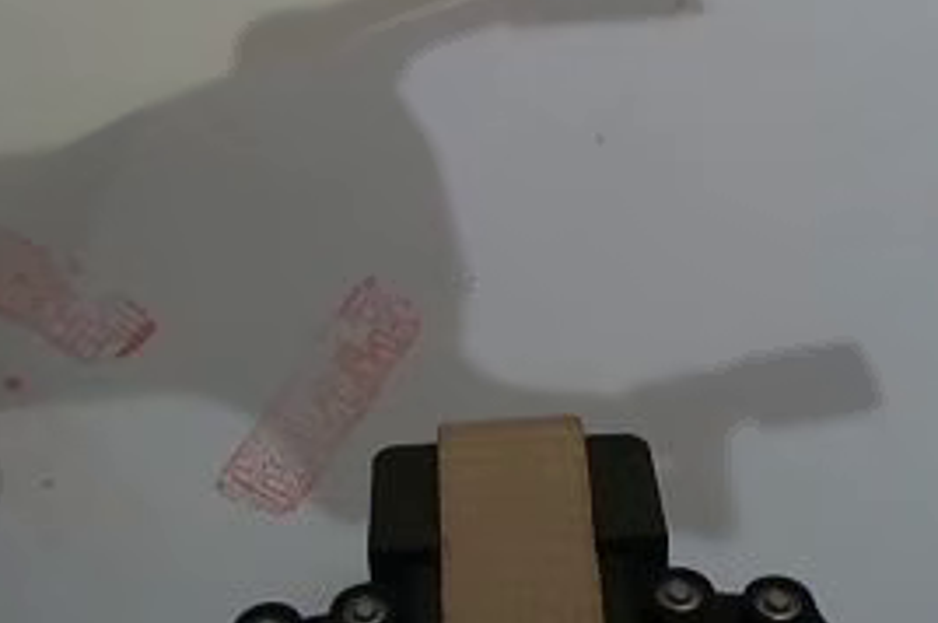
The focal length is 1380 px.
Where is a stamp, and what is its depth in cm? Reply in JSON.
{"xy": [365, 341], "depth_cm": 21.1}
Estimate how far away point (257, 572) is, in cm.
18.5
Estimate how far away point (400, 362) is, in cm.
20.8
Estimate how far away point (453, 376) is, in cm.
20.7
